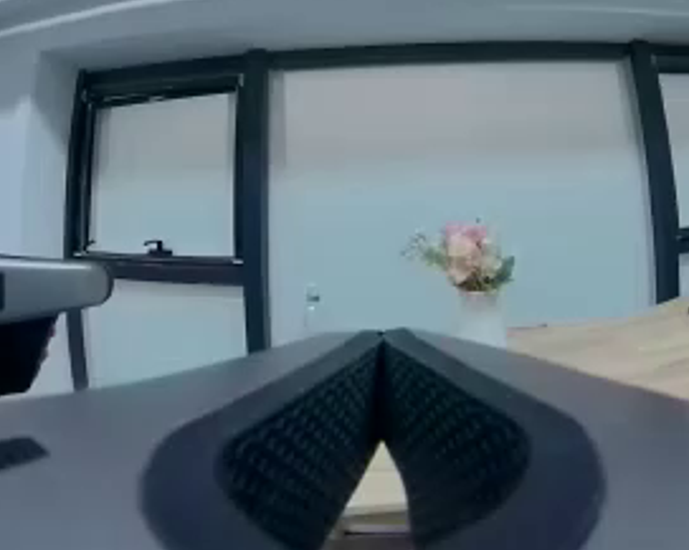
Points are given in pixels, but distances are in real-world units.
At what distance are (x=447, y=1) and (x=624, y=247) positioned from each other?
122.3 cm

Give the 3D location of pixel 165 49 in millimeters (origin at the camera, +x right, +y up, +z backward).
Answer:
(-767, 867, -1316)

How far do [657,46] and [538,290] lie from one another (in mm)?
1188

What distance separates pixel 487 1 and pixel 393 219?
0.88 metres

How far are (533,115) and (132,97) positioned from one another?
175.4cm

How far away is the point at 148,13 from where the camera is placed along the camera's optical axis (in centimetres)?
115.6

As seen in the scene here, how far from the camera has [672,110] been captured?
120.9 cm

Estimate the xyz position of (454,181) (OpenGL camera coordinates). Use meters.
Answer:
(0.427, 0.350, -1.411)

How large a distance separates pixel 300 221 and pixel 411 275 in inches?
19.05

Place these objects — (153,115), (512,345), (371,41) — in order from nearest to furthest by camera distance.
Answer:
1. (512,345)
2. (371,41)
3. (153,115)

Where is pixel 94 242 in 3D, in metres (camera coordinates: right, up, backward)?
(-1.170, 0.091, -1.685)

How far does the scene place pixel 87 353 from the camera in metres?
1.76

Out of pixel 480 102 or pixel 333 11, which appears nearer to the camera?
pixel 333 11

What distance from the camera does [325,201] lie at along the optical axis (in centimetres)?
149.4

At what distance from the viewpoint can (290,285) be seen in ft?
5.15

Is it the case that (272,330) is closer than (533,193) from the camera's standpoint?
No

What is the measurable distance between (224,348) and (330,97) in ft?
3.66

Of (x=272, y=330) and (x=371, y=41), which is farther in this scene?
(x=272, y=330)

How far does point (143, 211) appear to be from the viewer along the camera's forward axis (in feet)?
5.29

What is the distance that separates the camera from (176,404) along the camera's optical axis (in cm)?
8.2

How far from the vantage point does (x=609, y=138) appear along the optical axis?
129.3 cm

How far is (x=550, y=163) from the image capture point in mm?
1347

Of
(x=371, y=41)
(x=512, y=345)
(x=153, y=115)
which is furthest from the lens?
(x=153, y=115)
